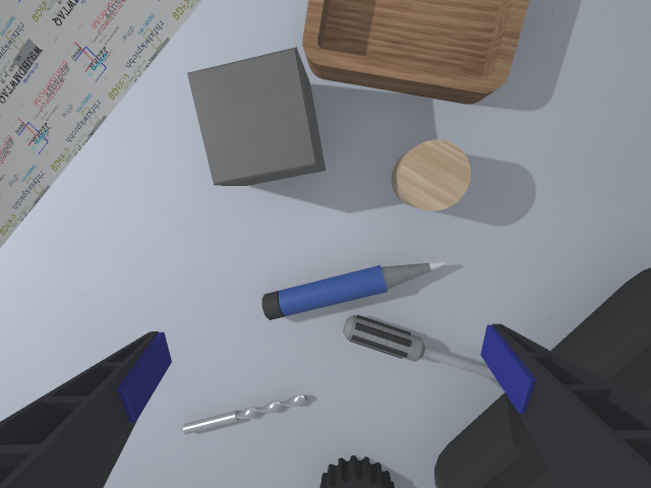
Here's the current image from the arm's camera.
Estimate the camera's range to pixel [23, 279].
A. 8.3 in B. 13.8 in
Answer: A
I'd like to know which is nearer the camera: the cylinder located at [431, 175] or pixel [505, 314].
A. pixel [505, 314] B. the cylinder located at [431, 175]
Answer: B
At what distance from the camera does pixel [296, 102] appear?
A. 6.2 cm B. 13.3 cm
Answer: B
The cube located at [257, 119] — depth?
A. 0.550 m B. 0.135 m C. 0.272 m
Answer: B
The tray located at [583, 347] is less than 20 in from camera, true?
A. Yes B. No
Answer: A
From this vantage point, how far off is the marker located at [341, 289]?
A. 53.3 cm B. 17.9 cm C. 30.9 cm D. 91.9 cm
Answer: B
